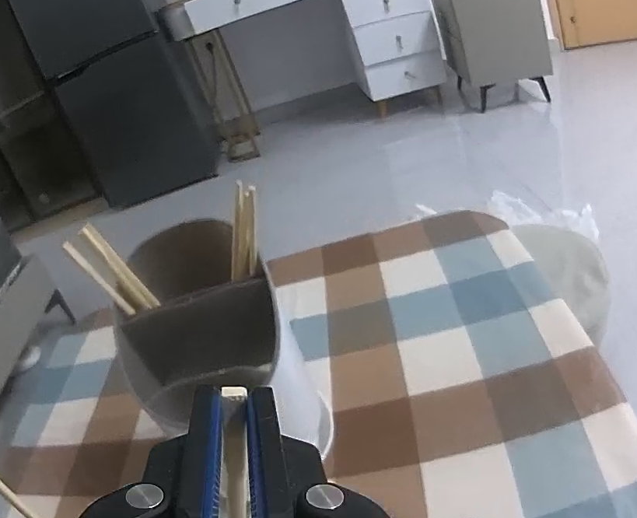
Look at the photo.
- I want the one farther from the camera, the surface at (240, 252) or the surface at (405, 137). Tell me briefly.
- The surface at (405, 137), by depth.
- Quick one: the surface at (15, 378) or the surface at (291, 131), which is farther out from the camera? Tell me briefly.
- The surface at (291, 131) lies farther out.
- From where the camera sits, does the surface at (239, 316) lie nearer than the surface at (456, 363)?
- yes
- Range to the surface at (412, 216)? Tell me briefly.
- It's 128.0 centimetres away.
